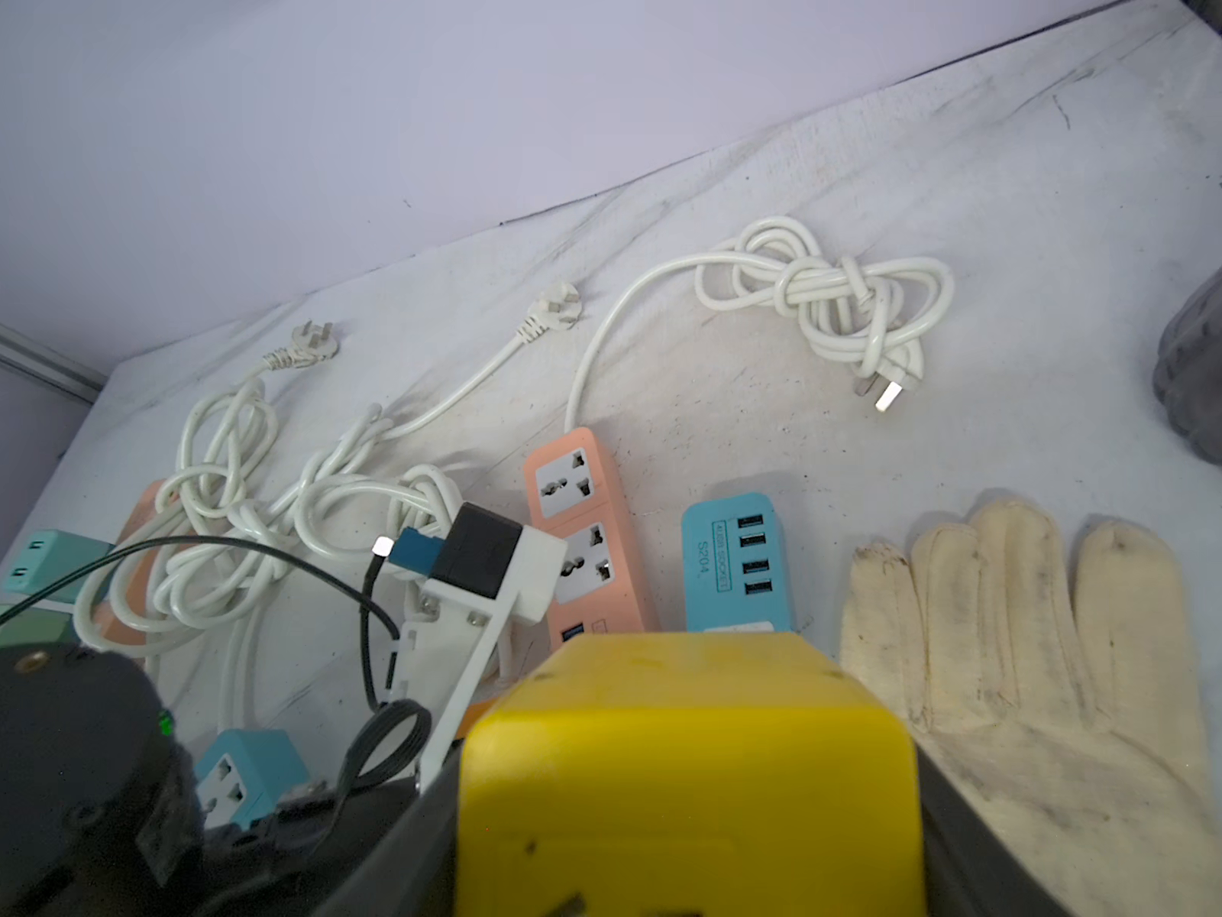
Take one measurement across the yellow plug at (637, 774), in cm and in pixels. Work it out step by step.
Actual span ~ 6.2 cm
Edge pixels: (461, 774), (919, 774)
Apparent span = 919 - 461 = 458 px
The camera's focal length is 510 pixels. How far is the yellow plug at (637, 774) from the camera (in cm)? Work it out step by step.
Depth = focal length * actual span / apparent span = 510 * 6.2 / 458 = 6.9 cm
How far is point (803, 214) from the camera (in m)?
0.389
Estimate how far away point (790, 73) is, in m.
0.413
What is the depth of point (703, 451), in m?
0.320
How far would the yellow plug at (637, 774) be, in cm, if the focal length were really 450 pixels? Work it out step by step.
Depth = focal length * actual span / apparent span = 450 * 6.2 / 458 = 6.1 cm
